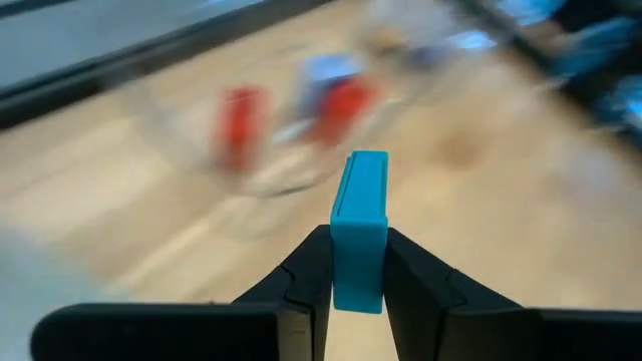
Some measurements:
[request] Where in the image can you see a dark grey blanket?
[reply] I don't see a dark grey blanket.
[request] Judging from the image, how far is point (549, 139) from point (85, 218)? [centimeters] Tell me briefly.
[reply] Close to 53.6 cm.
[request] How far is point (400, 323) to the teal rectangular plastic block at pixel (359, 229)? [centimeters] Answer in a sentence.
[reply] I'd say 2.5 cm.
